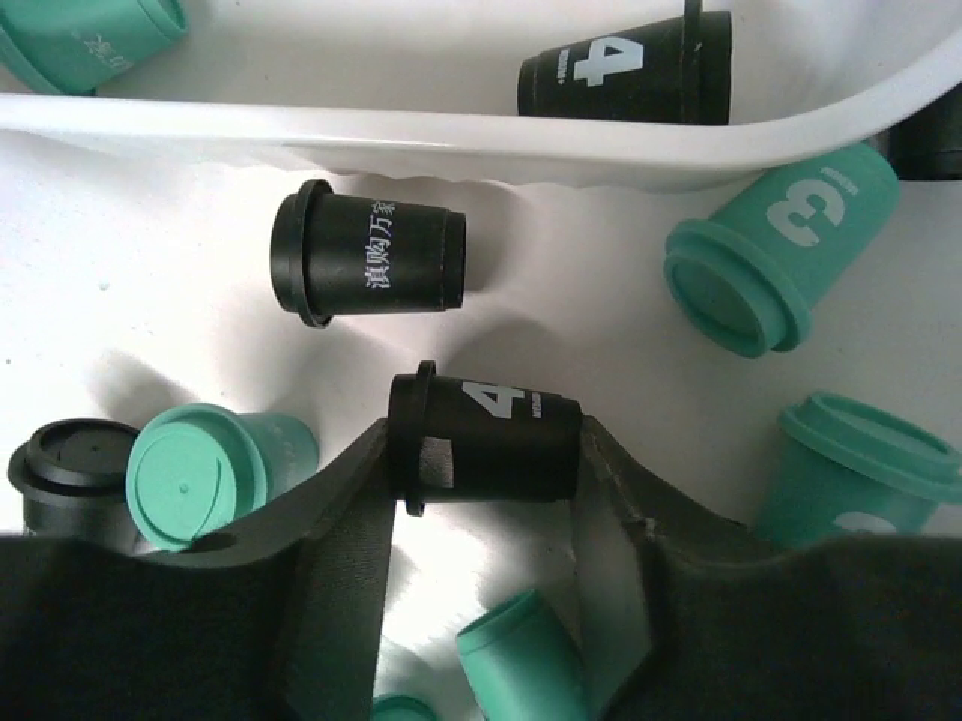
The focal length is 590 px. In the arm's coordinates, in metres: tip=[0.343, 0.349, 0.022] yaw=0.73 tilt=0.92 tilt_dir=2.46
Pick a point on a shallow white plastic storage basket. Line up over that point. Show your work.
Shallow white plastic storage basket: pixel (396, 89)
Going straight down, the gripper lands at: (462, 435)
Gap right in the picture ≈ -0.020 m
Gap up in the picture ≈ 0.093 m
Picture right, in the arm's axes = (cos(yaw), sin(yaw)) = (cos(0.73), sin(0.73)) = (0.745, 0.667)
Picture up, in the arm's axes = (-sin(yaw), cos(yaw)) = (-0.667, 0.745)
Move = gap right · picture right + gap up · picture up = -0.020 · (0.745, 0.667) + 0.093 · (-0.667, 0.745) = (-0.077, 0.056) m
Goal = tip + move = (0.343, 0.349) + (-0.077, 0.056) = (0.266, 0.405) m
Distance to move = √((-0.077)² + 0.056²) = 0.095 m
Lined up already (within 0.02 m)? 0.095 ≥ 0.02, so no
